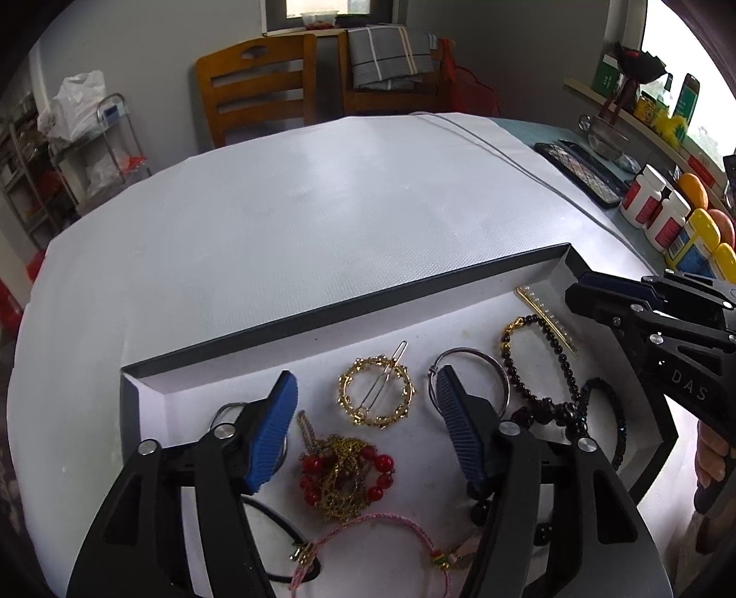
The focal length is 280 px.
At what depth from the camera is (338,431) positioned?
132 mm

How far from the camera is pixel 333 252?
0.203 meters

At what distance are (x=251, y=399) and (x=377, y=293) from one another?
8.8cm

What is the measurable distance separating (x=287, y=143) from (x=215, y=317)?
253mm

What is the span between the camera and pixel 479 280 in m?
0.156

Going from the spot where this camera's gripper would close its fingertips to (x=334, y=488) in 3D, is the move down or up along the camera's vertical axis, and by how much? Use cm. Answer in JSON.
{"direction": "down", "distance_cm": 4.8}

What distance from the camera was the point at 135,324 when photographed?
16.2 cm

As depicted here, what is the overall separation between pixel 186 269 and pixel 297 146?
0.206 meters

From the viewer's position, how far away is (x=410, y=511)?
0.358ft

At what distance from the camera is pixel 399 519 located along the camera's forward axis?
0.105 meters

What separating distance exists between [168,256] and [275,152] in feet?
0.590

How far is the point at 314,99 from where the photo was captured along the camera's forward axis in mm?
763

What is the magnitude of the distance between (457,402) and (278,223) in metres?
0.195

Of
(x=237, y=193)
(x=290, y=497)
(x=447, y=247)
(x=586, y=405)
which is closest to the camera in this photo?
(x=290, y=497)

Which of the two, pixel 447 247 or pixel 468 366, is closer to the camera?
pixel 468 366

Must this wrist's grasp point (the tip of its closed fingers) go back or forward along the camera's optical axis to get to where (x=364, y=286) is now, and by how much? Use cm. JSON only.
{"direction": "forward", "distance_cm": 5.6}

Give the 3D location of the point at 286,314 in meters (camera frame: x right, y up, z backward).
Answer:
(-0.051, -0.006, -0.173)

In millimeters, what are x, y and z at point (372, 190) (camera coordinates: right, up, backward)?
(4, 105, -247)

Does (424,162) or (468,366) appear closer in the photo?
(468,366)

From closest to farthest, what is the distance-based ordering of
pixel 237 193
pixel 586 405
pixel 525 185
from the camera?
1. pixel 586 405
2. pixel 237 193
3. pixel 525 185

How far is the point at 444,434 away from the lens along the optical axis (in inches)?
5.19

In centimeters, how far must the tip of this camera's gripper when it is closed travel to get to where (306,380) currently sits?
3.8

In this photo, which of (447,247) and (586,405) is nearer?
(586,405)

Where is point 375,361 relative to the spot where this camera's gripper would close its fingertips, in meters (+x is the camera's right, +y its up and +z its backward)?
(0.004, 0.005, -0.017)

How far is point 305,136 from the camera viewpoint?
0.318m

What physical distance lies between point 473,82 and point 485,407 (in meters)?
1.093

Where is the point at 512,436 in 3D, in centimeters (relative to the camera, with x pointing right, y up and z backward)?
(4.2, -3.9, -6.8)
